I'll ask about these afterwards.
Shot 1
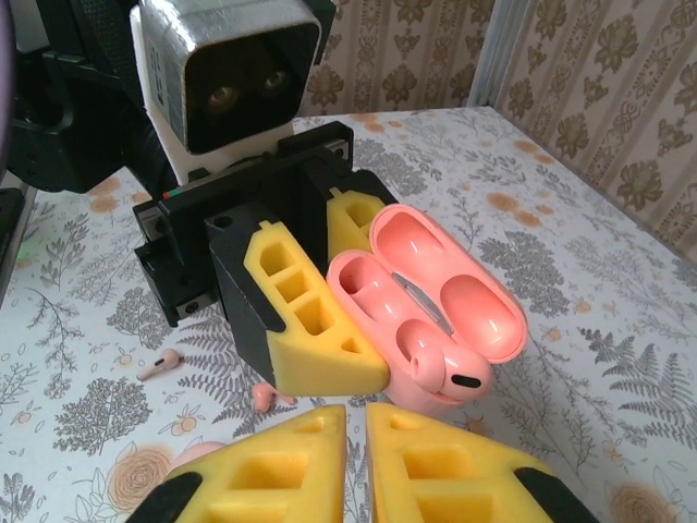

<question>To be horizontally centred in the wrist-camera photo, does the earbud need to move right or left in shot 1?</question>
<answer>Right</answer>
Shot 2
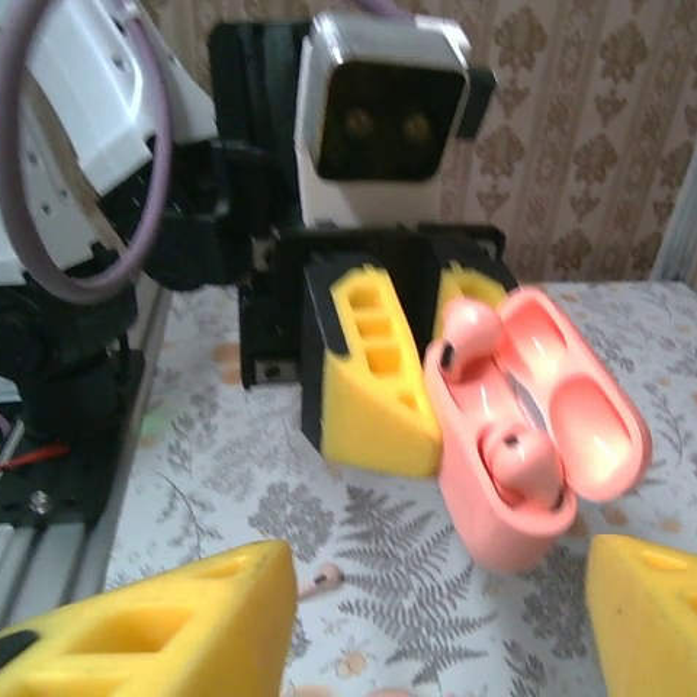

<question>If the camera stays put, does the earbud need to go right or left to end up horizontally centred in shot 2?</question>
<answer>Left</answer>
